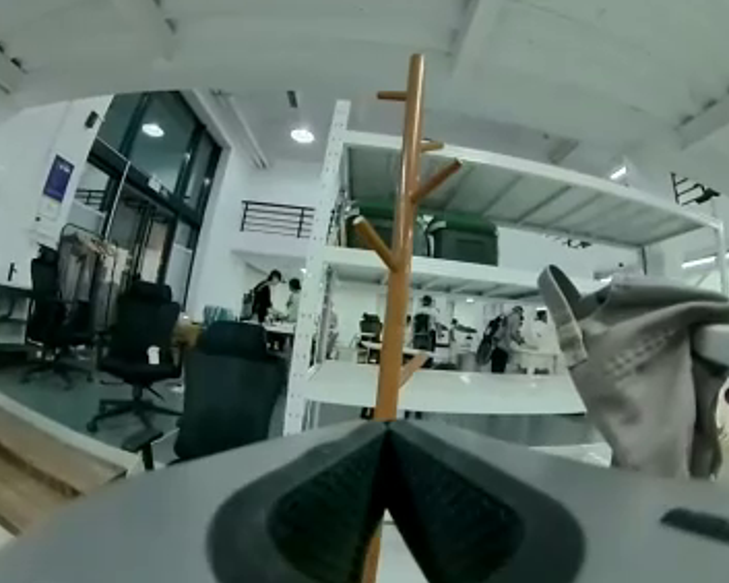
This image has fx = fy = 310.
distance from camera to the rack pole at 399,261?
(1) 0.08 m
(2) 0.44 m
(3) 0.14 m
(4) 0.25 m
2

In terms of distance from the camera, does the cap at 643,366 exceed the point at 155,108?
(1) Yes
(2) No
2

depth from camera for the point at 238,135
(1) 19.30 m
(2) 5.64 m
(3) 35.73 m
(4) 10.43 m
2

Can you tell me whether the point at 354,335 or the point at 641,197 is closer to the camera?
(1) the point at 354,335
(2) the point at 641,197
2

